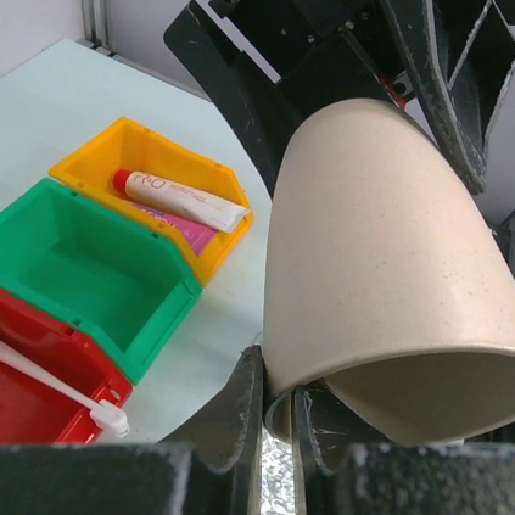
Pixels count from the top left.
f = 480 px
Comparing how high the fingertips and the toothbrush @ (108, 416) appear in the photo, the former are higher.
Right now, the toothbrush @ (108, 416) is 26.3 centimetres from the gripper tips.
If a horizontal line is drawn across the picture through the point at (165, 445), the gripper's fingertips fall above it.
